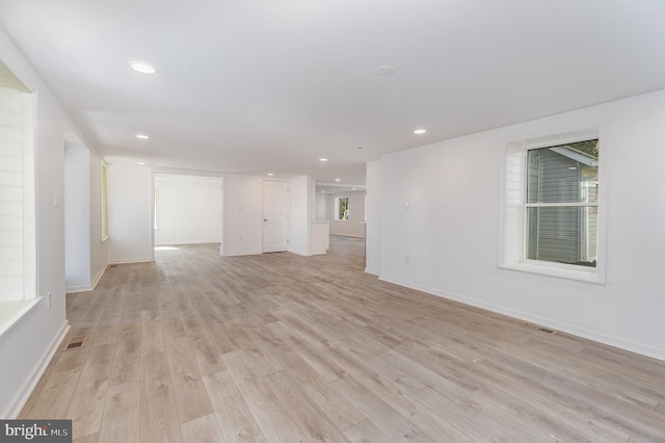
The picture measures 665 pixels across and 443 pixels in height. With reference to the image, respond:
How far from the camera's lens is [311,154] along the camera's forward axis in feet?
17.2

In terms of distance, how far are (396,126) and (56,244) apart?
3.68m

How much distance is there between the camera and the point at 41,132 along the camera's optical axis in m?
2.29

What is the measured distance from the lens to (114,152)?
5.28 metres

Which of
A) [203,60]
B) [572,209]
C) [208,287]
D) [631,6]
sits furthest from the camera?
[208,287]

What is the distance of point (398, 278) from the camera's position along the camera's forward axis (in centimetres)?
500

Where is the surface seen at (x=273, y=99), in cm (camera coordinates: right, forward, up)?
(-55, 272, 115)

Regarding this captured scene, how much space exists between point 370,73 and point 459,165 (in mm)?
2399

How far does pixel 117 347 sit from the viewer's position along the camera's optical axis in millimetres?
2568

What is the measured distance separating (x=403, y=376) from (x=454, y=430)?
1.79 feet

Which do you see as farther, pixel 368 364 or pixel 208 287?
pixel 208 287

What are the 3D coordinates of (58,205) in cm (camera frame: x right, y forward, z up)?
(-258, 273, 15)

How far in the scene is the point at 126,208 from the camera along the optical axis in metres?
6.62

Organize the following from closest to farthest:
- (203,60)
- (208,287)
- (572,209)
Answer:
(203,60), (572,209), (208,287)

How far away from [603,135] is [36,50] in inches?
185

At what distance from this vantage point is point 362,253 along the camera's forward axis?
8766 mm

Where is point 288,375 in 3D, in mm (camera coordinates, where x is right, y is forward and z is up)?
(-327, 2146, -1143)

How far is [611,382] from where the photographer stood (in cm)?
213

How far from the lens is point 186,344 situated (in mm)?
2637

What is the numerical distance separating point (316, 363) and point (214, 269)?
14.5ft

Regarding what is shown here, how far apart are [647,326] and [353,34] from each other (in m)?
3.45

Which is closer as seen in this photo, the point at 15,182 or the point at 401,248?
the point at 15,182

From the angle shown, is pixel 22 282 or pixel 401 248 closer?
pixel 22 282
